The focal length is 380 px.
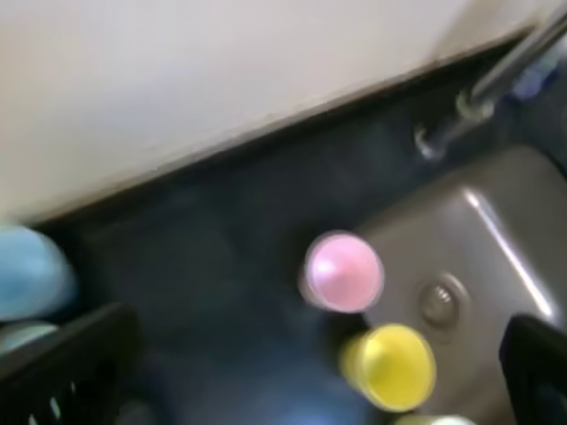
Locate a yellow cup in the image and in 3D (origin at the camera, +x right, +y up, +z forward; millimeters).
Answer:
(390, 363), at (110, -154, 386)

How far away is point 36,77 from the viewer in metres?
0.245

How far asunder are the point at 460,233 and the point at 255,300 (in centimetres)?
31.1

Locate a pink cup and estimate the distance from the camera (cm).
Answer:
(343,272), 40.3 cm

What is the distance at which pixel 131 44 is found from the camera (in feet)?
0.856

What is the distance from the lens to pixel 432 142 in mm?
552

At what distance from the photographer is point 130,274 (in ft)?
1.316

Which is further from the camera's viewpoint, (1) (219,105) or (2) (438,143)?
(2) (438,143)

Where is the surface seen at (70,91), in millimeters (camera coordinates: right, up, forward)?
(-147, 84, 269)

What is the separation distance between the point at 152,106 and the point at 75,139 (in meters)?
0.067

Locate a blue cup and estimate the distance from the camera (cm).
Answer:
(11, 274), 31.1 cm

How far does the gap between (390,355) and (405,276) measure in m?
0.133

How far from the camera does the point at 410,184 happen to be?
1.747ft

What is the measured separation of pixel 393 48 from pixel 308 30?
0.164 m

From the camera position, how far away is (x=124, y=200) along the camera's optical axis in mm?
414

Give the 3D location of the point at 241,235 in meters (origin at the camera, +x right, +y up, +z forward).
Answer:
(-0.048, -0.027, 0.446)

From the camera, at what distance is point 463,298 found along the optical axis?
503mm

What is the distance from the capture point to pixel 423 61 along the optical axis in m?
0.543

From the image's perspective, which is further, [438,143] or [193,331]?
[438,143]

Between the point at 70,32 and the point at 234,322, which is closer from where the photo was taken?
the point at 70,32
